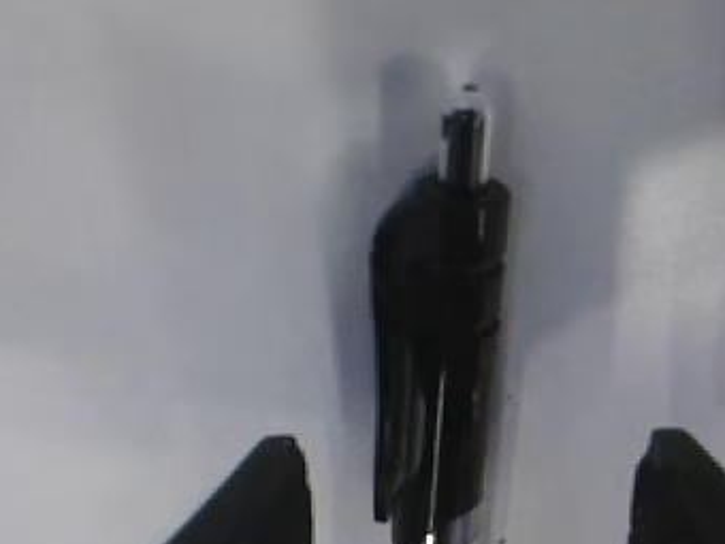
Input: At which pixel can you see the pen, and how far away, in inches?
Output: (436, 417), 5.0 inches
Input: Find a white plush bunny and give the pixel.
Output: I can't see the white plush bunny here.
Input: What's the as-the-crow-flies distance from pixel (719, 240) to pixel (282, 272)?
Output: 2.1 inches
